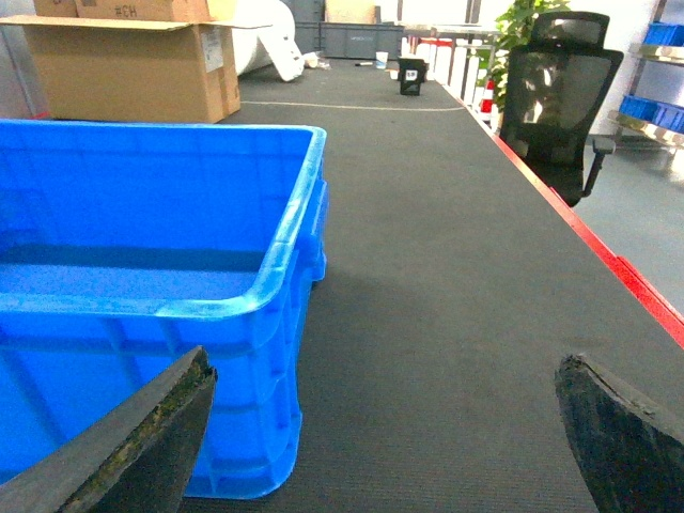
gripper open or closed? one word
open
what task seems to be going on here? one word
picking
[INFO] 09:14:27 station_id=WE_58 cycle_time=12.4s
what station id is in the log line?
WE_58
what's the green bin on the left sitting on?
bin is blue, it's on a dark grey surface
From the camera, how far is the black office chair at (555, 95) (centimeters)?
203.9 cm
